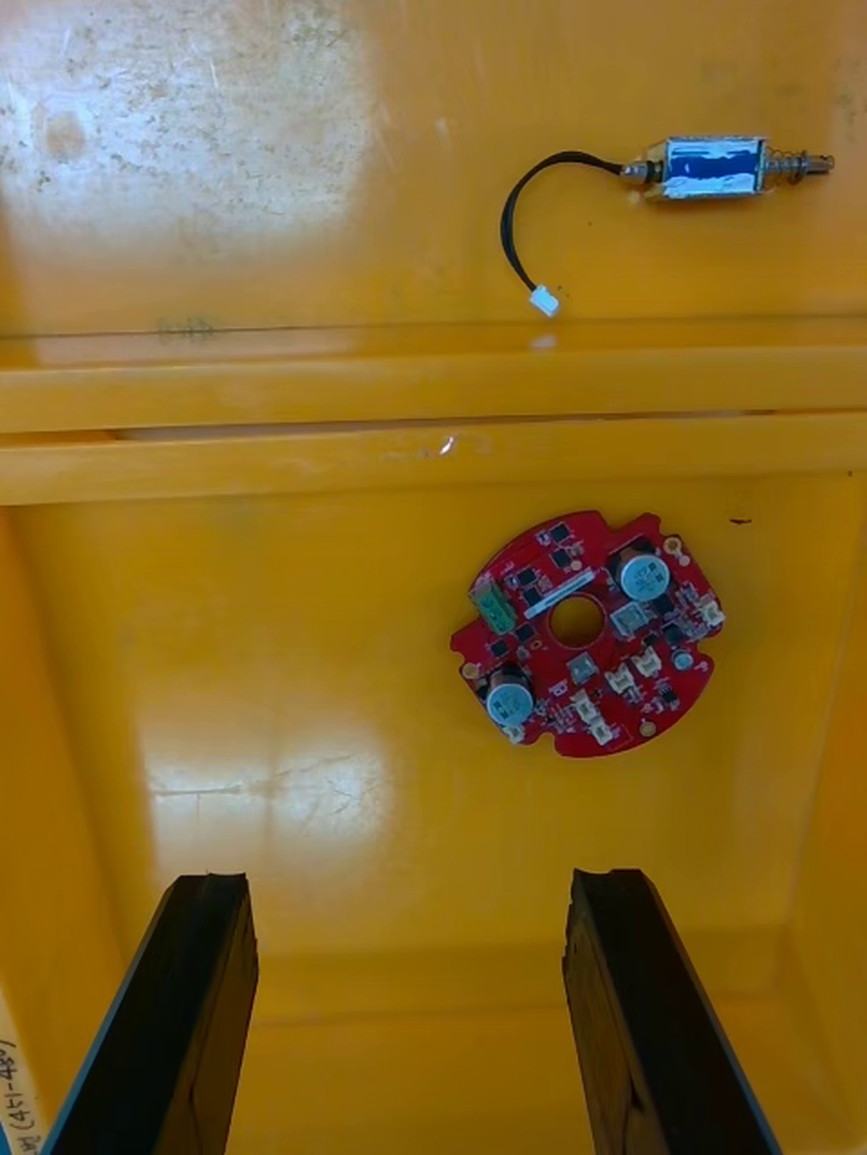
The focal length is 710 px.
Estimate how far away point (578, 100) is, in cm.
20.5
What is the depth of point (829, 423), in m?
0.174
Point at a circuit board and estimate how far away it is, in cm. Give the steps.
Location: (645, 659)
Edge pixels: (525, 531), (651, 738)
Span in pixels = √((651 − 525)² + (738 − 531)²) = 242 px
True span ≈ 9.1 cm
Depth = focal length × true span ÷ span in pixels = 710 × 9.1 ÷ 242 = 26.7 cm
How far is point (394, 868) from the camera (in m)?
0.300
